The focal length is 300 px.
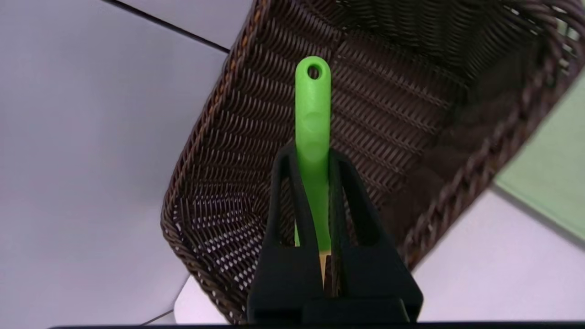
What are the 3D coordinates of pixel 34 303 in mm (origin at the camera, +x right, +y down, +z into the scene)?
(-239, 127, 271)

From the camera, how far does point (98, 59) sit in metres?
0.183

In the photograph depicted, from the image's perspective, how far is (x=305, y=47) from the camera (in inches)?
10.49

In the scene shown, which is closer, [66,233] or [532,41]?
[532,41]

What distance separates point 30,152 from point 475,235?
33.3cm

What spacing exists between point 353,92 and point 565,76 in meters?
0.160

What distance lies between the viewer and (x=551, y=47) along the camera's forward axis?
14.4cm

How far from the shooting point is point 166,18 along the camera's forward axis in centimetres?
19.2

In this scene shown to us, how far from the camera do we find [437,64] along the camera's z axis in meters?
0.243

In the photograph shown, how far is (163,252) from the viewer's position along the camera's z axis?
0.350 meters

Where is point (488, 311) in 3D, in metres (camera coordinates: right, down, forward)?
(0.160, 0.118, 0.237)

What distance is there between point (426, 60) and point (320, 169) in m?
0.179

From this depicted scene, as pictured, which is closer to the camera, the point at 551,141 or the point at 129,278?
the point at 551,141

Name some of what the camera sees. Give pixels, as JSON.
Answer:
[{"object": "green handle", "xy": [312, 104]}]

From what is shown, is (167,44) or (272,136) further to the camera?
(272,136)

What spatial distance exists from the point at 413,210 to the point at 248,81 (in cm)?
16.5

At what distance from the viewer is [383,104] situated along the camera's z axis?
265 mm

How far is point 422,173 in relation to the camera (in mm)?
229
